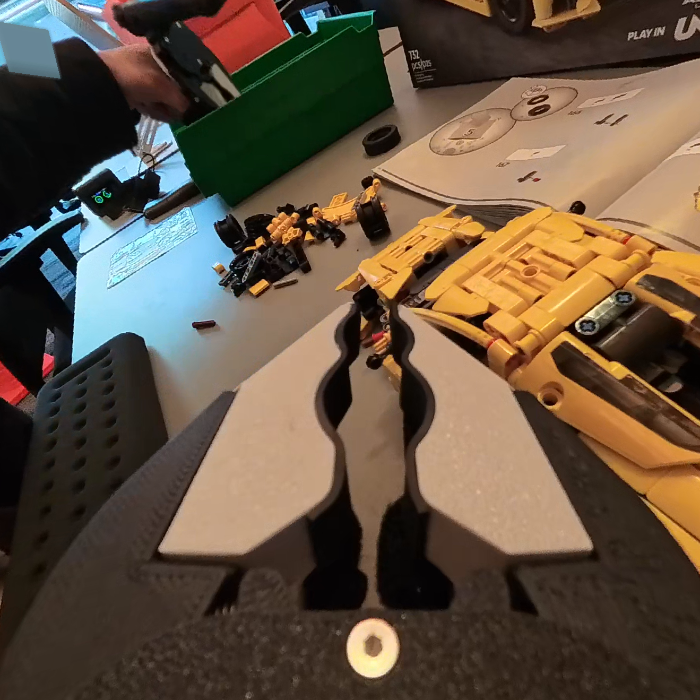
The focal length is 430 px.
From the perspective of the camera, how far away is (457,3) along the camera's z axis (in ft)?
1.49

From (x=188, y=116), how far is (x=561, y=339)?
1.921 ft

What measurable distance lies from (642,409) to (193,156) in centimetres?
54.1

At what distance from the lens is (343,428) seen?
0.24 m

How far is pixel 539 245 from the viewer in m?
0.17

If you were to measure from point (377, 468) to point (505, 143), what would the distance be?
1.028ft

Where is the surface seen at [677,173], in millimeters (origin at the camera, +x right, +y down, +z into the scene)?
(172, -93, 212)

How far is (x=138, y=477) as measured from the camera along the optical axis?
0.256ft

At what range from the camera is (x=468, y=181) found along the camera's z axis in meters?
0.35

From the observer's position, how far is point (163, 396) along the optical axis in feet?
1.12

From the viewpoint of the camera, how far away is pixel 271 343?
1.070ft

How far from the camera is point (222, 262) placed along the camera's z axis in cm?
46.7

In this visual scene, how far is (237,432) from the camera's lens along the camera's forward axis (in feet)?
0.28

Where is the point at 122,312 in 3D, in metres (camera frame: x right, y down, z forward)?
(-0.248, -0.041, 0.492)

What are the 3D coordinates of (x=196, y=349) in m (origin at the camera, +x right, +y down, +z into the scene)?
(-0.128, -0.001, 0.370)
